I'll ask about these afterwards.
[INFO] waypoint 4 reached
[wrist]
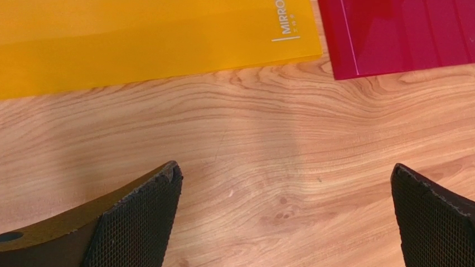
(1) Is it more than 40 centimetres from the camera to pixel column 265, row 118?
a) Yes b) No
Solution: b) No
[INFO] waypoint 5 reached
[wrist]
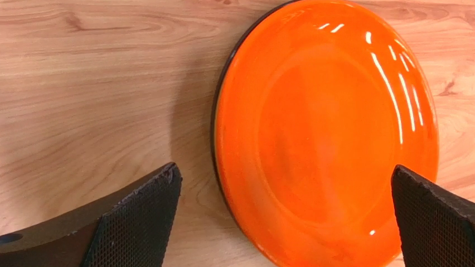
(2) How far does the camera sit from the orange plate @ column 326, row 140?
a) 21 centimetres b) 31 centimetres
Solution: a) 21 centimetres
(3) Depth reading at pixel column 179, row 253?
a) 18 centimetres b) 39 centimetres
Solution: a) 18 centimetres
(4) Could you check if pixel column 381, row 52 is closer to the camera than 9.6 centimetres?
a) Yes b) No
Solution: b) No
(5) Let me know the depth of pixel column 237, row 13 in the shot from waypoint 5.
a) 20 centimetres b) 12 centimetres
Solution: a) 20 centimetres
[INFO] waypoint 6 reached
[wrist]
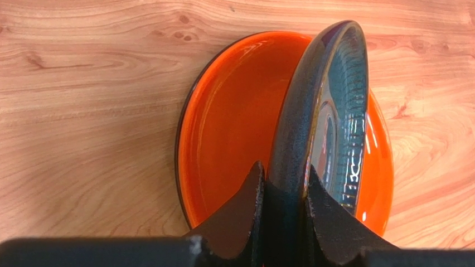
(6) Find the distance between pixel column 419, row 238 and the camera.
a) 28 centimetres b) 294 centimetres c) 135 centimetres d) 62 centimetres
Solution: a) 28 centimetres
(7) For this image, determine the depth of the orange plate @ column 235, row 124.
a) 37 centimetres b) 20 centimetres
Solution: b) 20 centimetres
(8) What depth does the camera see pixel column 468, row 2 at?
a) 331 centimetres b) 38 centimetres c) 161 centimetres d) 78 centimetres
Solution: b) 38 centimetres
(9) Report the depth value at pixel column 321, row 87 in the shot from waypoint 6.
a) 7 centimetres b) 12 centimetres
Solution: b) 12 centimetres
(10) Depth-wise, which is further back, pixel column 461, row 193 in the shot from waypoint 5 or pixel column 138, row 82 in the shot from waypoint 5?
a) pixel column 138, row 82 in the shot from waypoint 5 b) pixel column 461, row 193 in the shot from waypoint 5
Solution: b) pixel column 461, row 193 in the shot from waypoint 5
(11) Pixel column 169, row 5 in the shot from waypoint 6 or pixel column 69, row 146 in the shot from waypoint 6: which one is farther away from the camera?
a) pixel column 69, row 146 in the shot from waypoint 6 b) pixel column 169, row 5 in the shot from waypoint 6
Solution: b) pixel column 169, row 5 in the shot from waypoint 6
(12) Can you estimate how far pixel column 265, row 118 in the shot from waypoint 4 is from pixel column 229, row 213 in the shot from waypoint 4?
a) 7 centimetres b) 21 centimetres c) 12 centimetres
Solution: a) 7 centimetres
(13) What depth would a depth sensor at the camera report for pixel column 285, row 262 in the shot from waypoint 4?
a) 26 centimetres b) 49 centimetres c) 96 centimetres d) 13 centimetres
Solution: a) 26 centimetres
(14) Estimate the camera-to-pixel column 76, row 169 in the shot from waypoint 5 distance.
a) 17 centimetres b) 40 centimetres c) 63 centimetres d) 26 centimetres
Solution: a) 17 centimetres
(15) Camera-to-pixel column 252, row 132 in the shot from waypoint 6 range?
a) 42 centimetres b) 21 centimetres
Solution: b) 21 centimetres
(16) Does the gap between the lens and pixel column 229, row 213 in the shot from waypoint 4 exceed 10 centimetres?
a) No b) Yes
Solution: b) Yes
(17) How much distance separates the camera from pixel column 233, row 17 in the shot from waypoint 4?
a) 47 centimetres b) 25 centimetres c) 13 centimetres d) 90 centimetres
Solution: b) 25 centimetres
